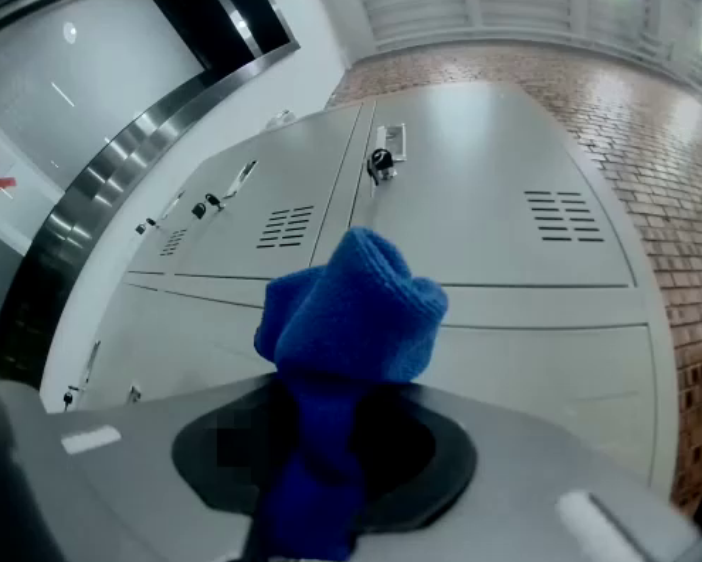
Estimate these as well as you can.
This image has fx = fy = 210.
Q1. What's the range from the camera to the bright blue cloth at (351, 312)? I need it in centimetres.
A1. 6.9cm.

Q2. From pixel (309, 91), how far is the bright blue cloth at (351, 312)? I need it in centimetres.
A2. 202.5cm.

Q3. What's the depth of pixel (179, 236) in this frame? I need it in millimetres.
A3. 342mm.

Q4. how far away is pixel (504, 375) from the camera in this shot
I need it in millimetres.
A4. 115mm.

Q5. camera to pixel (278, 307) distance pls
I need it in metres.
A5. 0.097m.

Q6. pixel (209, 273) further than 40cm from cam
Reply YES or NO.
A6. NO.

